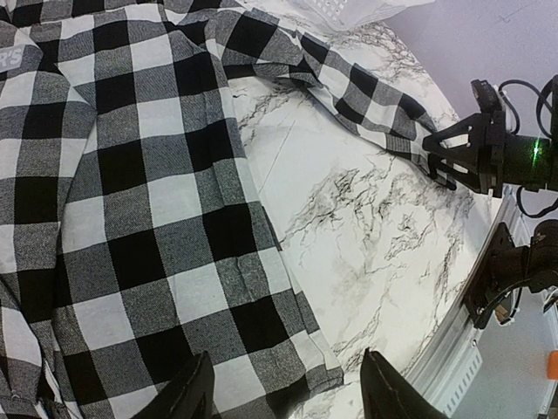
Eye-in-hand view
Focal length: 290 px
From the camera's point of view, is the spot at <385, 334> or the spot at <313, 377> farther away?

The spot at <385, 334>, it's more distant.

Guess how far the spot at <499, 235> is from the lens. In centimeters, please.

I'd estimate 40.4 centimeters.

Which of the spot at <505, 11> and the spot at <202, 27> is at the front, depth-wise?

The spot at <202, 27> is nearer.

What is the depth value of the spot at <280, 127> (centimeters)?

Somewhere near 28.8 centimeters.

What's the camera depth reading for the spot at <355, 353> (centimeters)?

Roughly 25.8 centimeters from the viewpoint.

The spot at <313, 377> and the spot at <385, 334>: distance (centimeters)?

It's about 9.8 centimeters.

